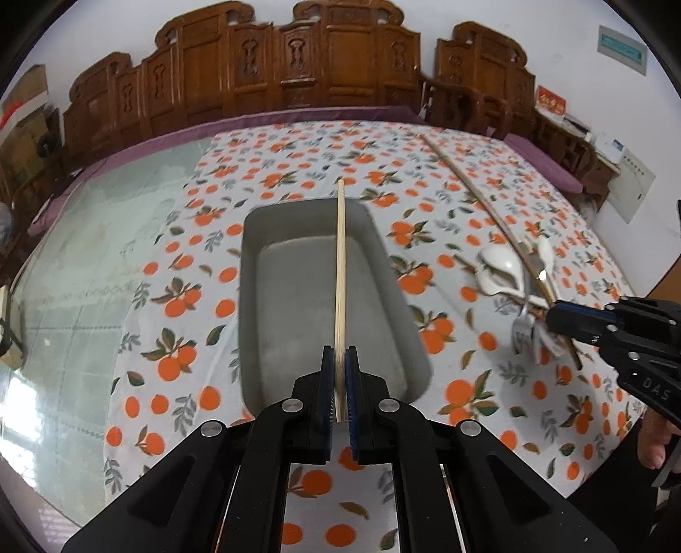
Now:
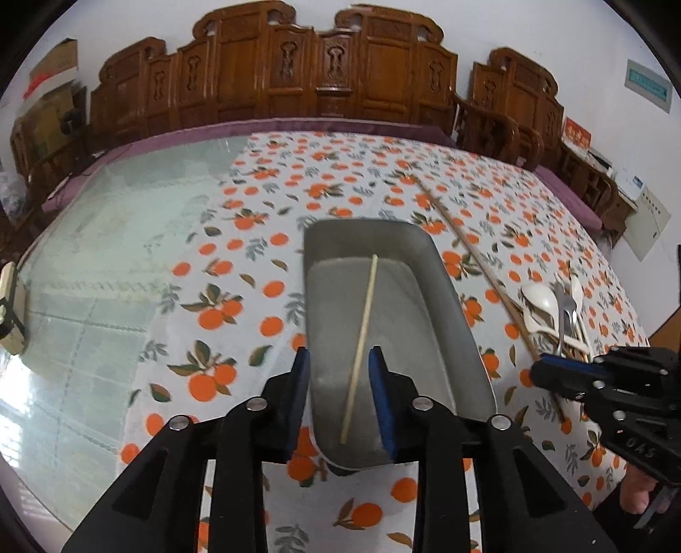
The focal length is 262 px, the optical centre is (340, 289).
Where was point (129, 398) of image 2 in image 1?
[111, 387]
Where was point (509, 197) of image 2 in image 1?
[472, 165]
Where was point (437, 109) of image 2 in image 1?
[404, 89]
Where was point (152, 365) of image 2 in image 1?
[128, 355]
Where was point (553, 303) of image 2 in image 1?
[517, 264]
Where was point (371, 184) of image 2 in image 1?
[325, 167]
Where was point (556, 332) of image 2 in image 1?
[520, 293]
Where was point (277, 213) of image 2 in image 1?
[234, 206]
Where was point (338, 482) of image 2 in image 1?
hidden
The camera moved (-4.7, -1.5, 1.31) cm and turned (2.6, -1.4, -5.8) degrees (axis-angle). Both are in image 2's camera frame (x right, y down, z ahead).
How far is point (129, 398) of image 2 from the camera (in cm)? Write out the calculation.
Same point in image 1: (111, 387)
Lens distortion: too large to triangulate
Estimated depth ≈ 16.3 cm
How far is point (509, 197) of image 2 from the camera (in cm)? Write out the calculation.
Same point in image 1: (472, 165)
Lens distortion: too large to triangulate
Estimated depth ≈ 45.5 cm
